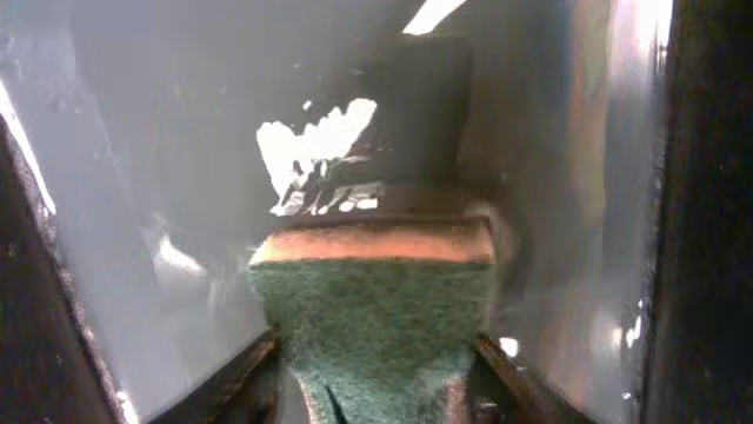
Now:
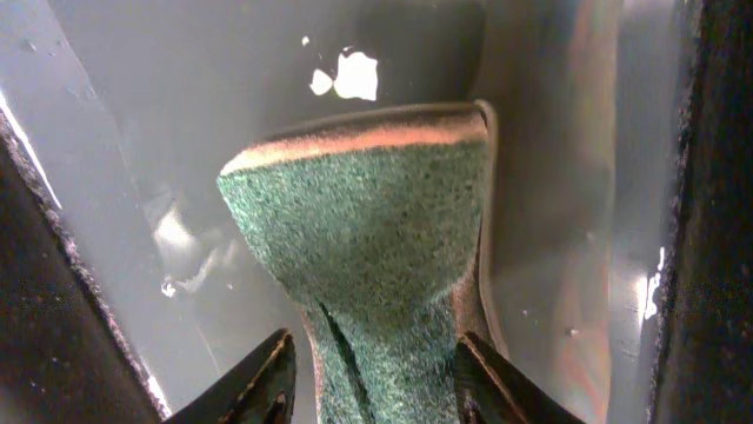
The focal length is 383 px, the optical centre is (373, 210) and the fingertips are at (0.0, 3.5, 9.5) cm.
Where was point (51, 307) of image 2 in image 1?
[38, 336]
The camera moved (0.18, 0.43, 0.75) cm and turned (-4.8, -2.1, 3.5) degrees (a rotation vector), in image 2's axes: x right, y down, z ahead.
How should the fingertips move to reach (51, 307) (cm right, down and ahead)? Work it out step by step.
In image 1: (38, 336)
Lens distortion: small
With the camera's turn undone = (38, 336) rotated by (4.8, 2.1, -3.5) degrees = (77, 317)
Parallax in x = 77 - 51 = 26 px
Pixels from centre = 77 - 373 = -296 px
Depth = (focal length × move right - pixels from centre × move ahead) / parallax = (383 × 0.18 - (-296) × 0.75) / 26 = (68.94 - (-222)) / 26 = 290.94 / 26 = 11.2 cm
Right of the camera = (x - centre x) × depth / focal length = (51 - 373) × 11.2 / 383 = -9.4 cm
Down from the camera = (y - centre y) × depth / focal length = (307 - 210) × 11.2 / 383 = 2.8 cm
From the fingertips = (right, down, depth) - fingertips = (-9.4, 2.8, 11.2) - (0.0, 3.5, 9.5) = (-9.4, -0.7, 1.7) cm
Would closing now pinch that exact spot? no
